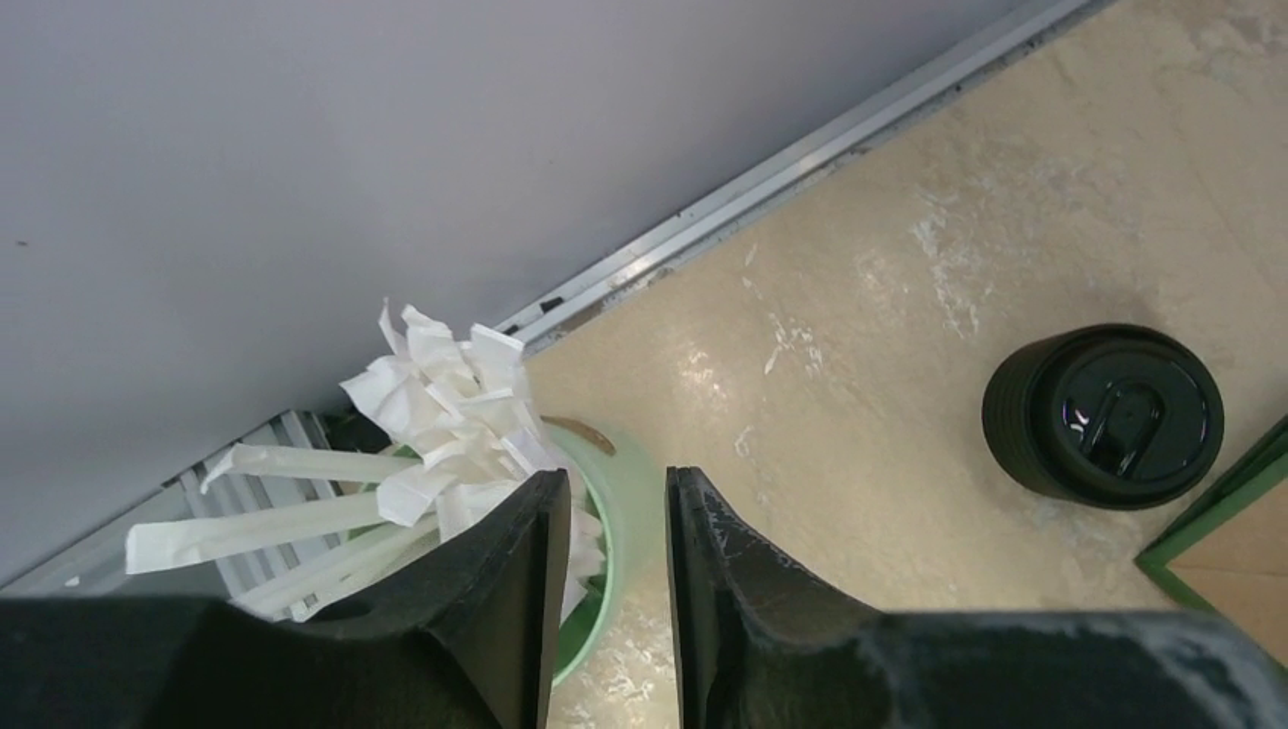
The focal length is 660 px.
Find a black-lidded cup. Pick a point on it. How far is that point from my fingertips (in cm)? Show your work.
Where the fingertips would meet: at (619, 481), depth ≈ 14.8 cm
Black-lidded cup: at (1101, 398), depth ≈ 29.8 cm
Ahead = object depth - fingertip depth = 29.8 - 14.8 = 15.0 cm
Right of the fingertips ≈ 21.4 cm
Down from the fingertips ≈ -1.2 cm
Distance = √(ahead² + right² + down²) = √(15.0² + 21.4² + (-1.2)²) = 26.2 cm
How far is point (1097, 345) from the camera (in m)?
0.300
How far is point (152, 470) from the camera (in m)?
0.386
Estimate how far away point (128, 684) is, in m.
0.030
